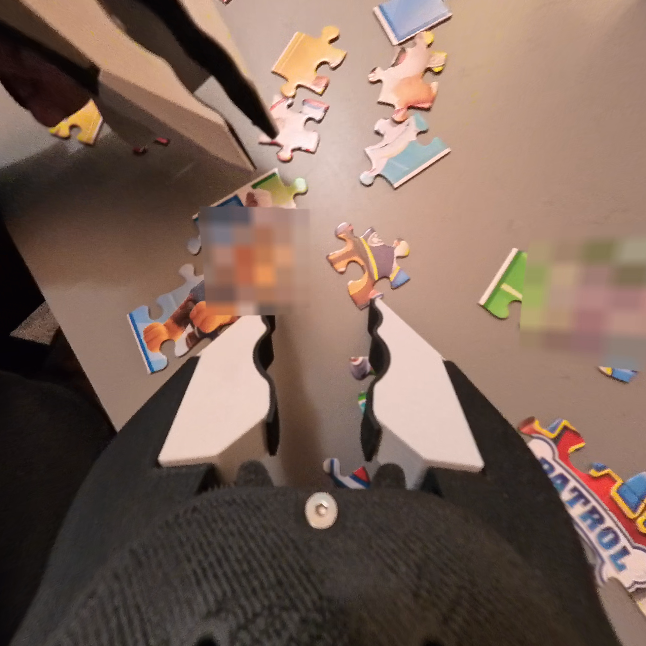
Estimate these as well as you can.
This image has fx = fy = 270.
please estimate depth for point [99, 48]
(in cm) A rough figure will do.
10

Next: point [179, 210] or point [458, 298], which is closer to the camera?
point [458, 298]

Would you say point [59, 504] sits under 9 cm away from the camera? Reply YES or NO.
NO

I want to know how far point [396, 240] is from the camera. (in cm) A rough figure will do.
16

